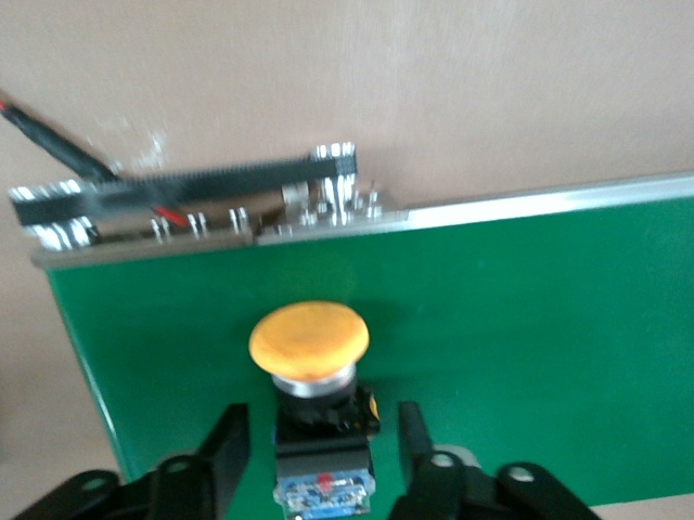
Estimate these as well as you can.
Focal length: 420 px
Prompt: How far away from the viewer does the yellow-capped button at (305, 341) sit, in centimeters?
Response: 14.4

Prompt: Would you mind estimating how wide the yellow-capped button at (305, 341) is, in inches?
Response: 1.6

